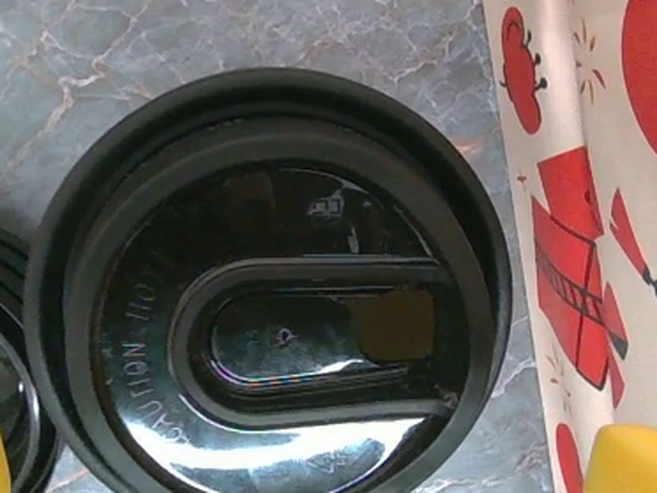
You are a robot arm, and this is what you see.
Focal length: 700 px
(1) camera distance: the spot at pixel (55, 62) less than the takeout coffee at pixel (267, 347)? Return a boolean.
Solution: false
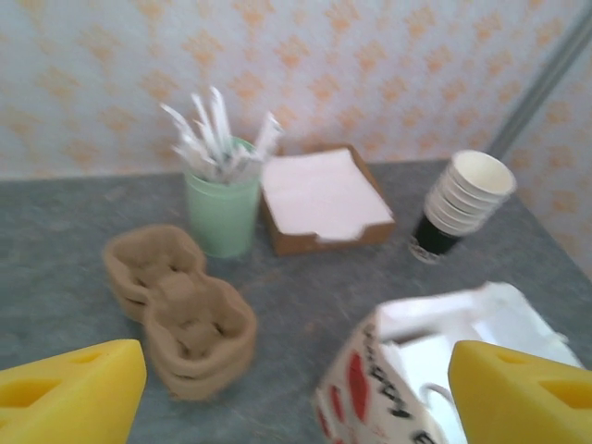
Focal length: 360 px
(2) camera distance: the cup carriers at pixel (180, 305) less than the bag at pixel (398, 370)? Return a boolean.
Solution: false
